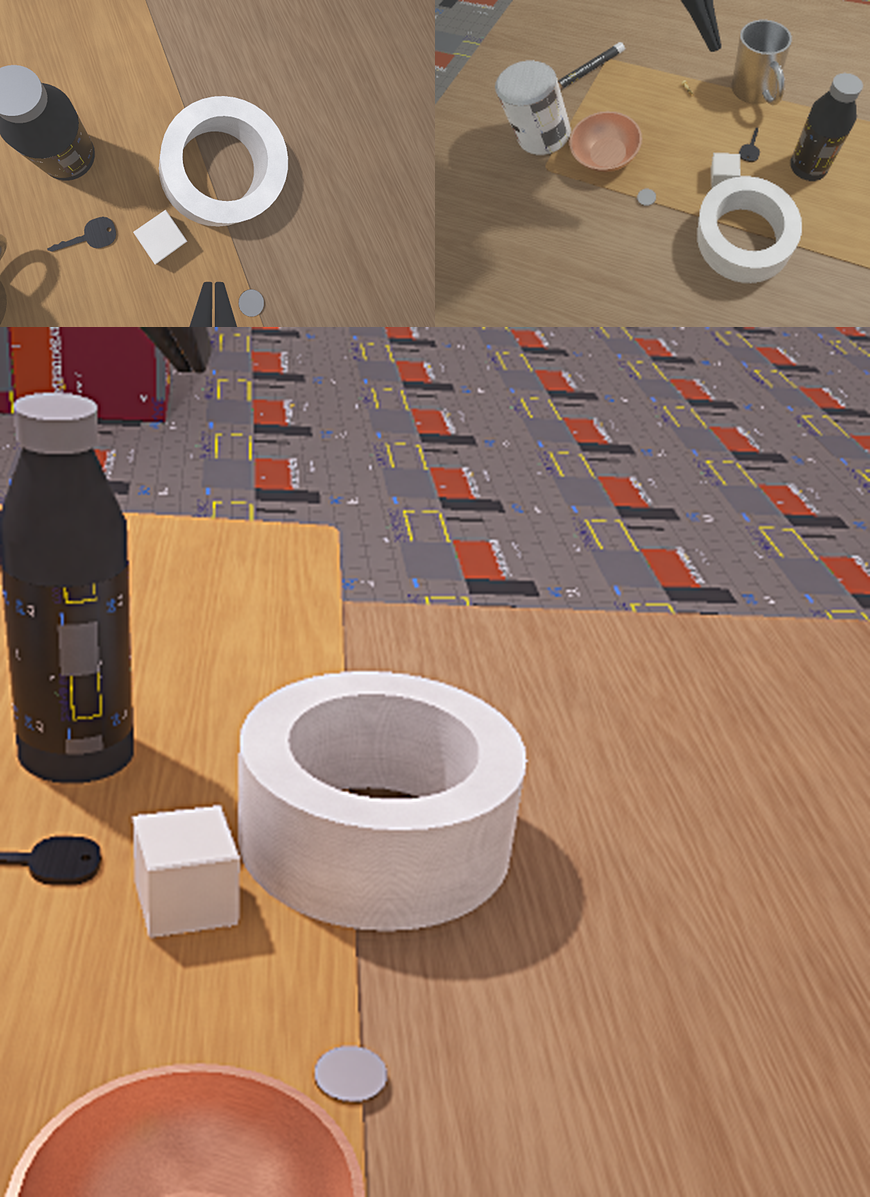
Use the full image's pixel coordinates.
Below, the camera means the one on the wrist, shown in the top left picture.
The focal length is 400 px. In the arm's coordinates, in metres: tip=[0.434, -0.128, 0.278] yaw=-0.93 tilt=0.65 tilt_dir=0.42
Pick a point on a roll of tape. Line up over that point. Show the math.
Roll of tape: at (238, 126)
Going straight down, the gripper lands at: (175, 266)
Error right in the picture ≈ 0.052 m
Error up in the picture ≈ 0.128 m
Picture right, in the arm's axes = (cos(yaw), sin(yaw)) = (cos(-0.93), sin(-0.93)) = (0.598, -0.802)
Picture up, in the arm's axes = (-sin(yaw), cos(yaw)) = (0.802, 0.598)
Move = error right × picture right + error up × picture up = 0.052 × (0.598, -0.802) + 0.128 × (0.802, 0.598) = (0.134, 0.035) m
Goal = tip + move = (0.434, -0.128) + (0.134, 0.035) = (0.568, -0.093) m
Length of the move = √(0.134² + 0.035²) = 0.138 m
Lined up before the move (within 0.02 m)? 0.138 ≥ 0.02, so no
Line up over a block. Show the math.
Block: at (159, 236)
Going straight down, the gripper lands at: (175, 266)
Error right in the picture ≈ -0.017 m
Error up in the picture ≈ 0.025 m
Picture right, in the arm's axes = (cos(yaw), sin(yaw)) = (cos(-0.93), sin(-0.93)) = (0.598, -0.802)
Picture up, in the arm's axes = (-sin(yaw), cos(yaw)) = (0.802, 0.598)
Move = error right × picture right + error up × picture up = -0.017 × (0.598, -0.802) + 0.025 × (0.802, 0.598) = (0.010, 0.029) m
Goal = tip + move = (0.434, -0.128) + (0.010, 0.029) = (0.444, -0.099) m
Length of the move = √(0.010² + 0.029²) = 0.031 m
Lined up before the move (within 0.02 m)? 0.031 ≥ 0.02, so no
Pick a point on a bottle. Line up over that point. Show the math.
Bottle: at (43, 125)
Going straight down, the gripper lands at: (175, 266)
Error right in the picture ≈ -0.094 m
Error up in the picture ≈ 0.089 m
Picture right, in the arm's axes = (cos(yaw), sin(yaw)) = (cos(-0.93), sin(-0.93)) = (0.598, -0.802)
Picture up, in the arm's axes = (-sin(yaw), cos(yaw)) = (0.802, 0.598)
Move = error right × picture right + error up × picture up = -0.094 × (0.598, -0.802) + 0.089 × (0.802, 0.598) = (0.015, 0.129) m
Goal = tip + move = (0.434, -0.128) + (0.015, 0.129) = (0.449, 0.001) m
Length of the move = √(0.015² + 0.129²) = 0.130 m
Lined up before the move (within 0.02 m)? 0.130 ≥ 0.02, so no
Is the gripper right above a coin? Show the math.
Coin: at (251, 302)
Going straight down, the gripper lands at: (175, 266)
Error right in the picture ≈ 0.070 m
Error up in the picture ≈ -0.033 m
Picture right, in the arm's axes = (cos(yaw), sin(yaw)) = (cos(-0.93), sin(-0.93)) = (0.598, -0.802)
Picture up, in the arm's axes = (-sin(yaw), cos(yaw)) = (0.802, 0.598)
Move = error right × picture right + error up × picture up = 0.070 × (0.598, -0.802) + (-0.033) × (0.802, 0.598) = (0.015, -0.076) m
Goal = tip + move = (0.434, -0.128) + (0.015, -0.076) = (0.449, -0.204) m
Length of the move = √(0.015² + (-0.076)²) = 0.077 m
Lined up (within 0.02 m)? 0.077 ≥ 0.02, so no
